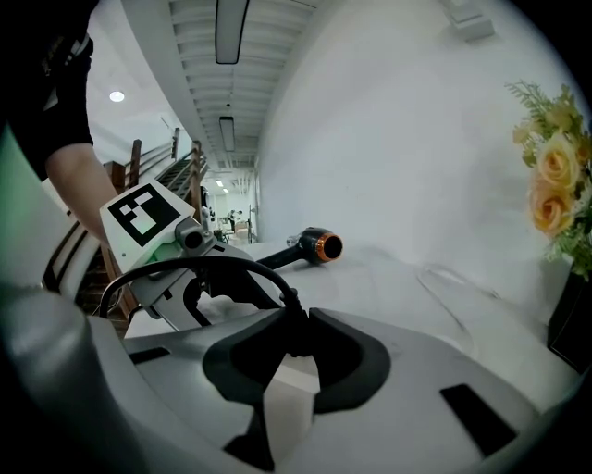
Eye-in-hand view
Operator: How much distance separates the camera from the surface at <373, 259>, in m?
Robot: approx. 0.36 m
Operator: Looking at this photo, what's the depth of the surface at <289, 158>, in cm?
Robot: approx. 109 cm
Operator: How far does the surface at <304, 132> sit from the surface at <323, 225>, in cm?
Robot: approx. 64 cm
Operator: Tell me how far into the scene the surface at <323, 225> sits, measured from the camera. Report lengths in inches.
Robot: approx. 28 in
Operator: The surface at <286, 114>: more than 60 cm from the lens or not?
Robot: yes
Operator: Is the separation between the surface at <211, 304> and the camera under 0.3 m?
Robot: yes
